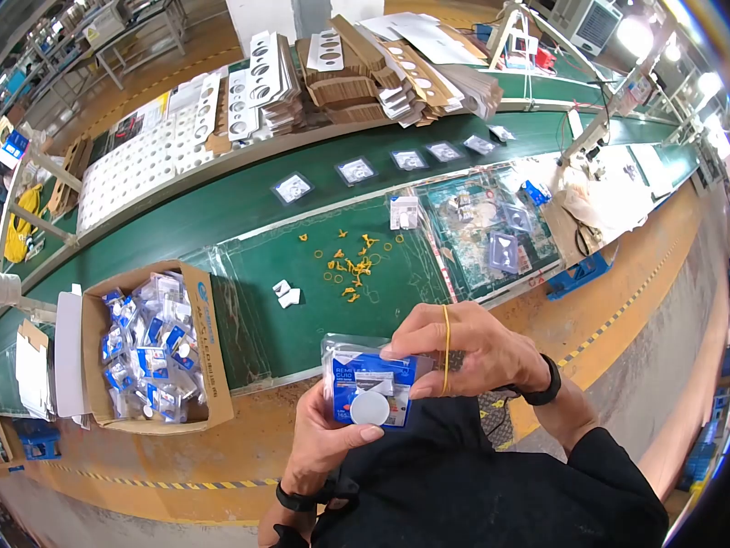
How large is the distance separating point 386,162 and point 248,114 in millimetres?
495

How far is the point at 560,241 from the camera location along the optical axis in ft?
2.581

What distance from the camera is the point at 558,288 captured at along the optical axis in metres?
1.454

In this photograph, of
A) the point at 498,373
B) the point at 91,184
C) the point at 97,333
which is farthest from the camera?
the point at 91,184

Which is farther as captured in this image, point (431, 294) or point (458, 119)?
point (458, 119)

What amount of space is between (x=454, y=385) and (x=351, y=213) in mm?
605

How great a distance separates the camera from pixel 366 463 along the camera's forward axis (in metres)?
0.345

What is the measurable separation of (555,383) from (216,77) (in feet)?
4.461

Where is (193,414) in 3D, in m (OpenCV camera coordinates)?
(-0.414, 0.353, 0.534)

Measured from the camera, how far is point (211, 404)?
477mm

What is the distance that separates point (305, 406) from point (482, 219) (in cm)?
72.6

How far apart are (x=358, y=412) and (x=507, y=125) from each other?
1.098m

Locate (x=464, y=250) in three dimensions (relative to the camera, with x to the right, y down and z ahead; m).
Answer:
(0.282, -0.064, 0.756)

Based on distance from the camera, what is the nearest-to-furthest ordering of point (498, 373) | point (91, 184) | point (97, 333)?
point (498, 373) → point (97, 333) → point (91, 184)

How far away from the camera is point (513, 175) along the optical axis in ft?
2.681

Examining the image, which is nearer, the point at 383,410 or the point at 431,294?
the point at 383,410

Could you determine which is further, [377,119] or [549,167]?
[549,167]

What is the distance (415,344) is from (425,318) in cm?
2.7

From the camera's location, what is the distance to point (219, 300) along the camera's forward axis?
2.194ft

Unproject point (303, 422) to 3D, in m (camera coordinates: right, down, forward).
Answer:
(-0.059, 0.152, 0.253)

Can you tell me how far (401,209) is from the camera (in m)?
0.722

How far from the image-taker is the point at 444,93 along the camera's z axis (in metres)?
0.670

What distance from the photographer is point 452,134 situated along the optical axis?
854 mm
